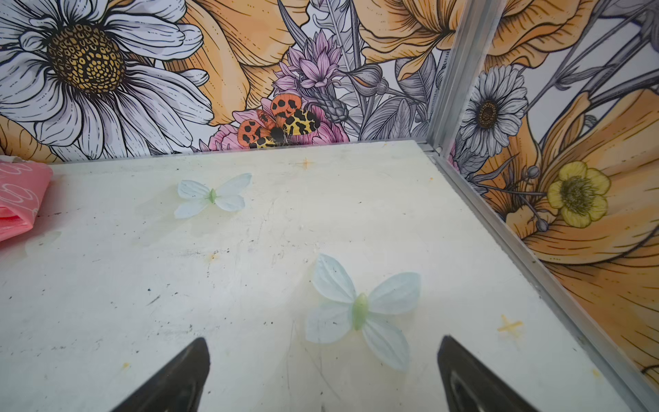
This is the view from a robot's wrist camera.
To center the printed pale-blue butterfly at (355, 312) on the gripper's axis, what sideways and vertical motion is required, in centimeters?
right by 3.1 centimeters, then down by 7.3 centimeters
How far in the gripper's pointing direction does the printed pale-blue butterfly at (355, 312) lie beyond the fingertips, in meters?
around 0.084 meters
